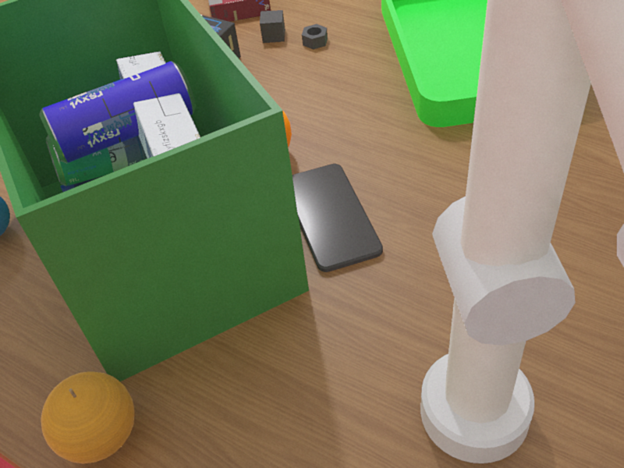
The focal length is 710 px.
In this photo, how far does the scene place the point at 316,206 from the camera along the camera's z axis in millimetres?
749

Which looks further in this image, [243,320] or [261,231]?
[243,320]

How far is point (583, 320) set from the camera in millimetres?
636

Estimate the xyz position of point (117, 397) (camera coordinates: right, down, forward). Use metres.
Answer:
(-0.155, 0.130, 0.562)

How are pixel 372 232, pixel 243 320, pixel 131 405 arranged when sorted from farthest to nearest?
pixel 372 232, pixel 243 320, pixel 131 405

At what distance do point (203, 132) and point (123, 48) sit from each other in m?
0.124

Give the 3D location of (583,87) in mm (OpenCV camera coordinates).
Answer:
(122, -66, 317)

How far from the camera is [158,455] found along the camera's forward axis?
1.917ft

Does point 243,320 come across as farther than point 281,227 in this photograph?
Yes

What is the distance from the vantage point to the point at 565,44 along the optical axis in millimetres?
293

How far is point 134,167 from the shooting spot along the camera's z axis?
19.45 inches

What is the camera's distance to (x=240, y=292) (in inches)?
25.06

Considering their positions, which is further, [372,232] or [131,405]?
[372,232]

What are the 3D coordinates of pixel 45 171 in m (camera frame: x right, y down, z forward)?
(-0.303, -0.071, 0.804)

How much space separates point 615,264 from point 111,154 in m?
0.499

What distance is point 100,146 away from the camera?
0.646 metres

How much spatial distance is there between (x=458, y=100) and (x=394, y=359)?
33.0 cm

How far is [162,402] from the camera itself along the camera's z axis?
61.8 cm

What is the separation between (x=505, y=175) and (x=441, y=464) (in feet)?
0.966

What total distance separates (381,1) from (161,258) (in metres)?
0.629

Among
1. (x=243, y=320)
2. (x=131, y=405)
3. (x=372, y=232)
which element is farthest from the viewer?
(x=372, y=232)

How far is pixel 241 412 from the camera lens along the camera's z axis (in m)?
0.604

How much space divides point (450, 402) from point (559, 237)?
0.798ft
